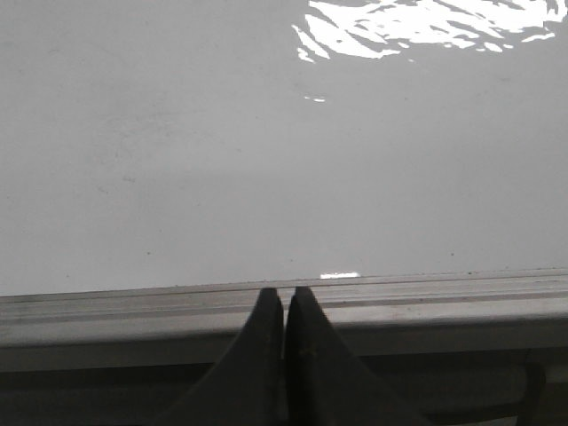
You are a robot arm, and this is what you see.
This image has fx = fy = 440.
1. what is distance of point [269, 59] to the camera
Maybe 196 millimetres.
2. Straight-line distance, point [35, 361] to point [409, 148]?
Somewhere around 174 millimetres.
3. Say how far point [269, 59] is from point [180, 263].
Just about 97 millimetres.
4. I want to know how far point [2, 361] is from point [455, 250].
I get 183 millimetres.
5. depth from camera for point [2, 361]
About 167 millimetres from the camera.
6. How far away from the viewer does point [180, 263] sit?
I'd say 178 millimetres.
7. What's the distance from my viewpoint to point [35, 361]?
That's 167 millimetres.
